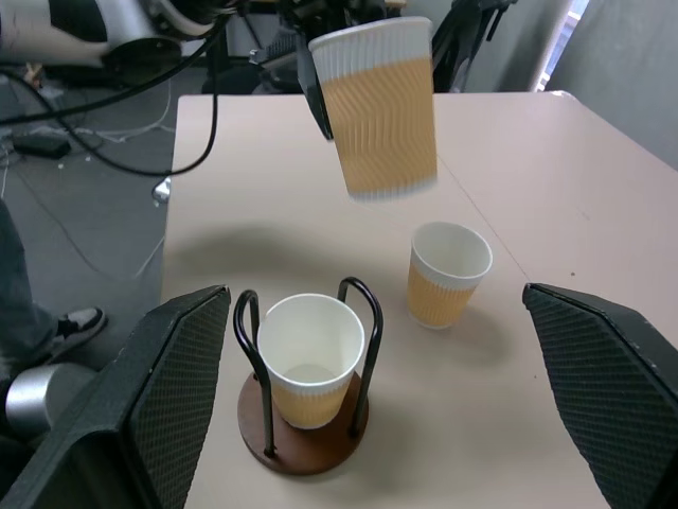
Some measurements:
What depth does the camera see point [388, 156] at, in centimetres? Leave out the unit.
23.8
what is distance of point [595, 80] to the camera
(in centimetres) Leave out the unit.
111.6
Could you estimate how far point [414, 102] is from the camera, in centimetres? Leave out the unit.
22.9
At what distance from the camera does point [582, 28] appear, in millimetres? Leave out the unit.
1153
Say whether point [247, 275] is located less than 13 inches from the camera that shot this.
nope
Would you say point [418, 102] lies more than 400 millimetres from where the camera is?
nope
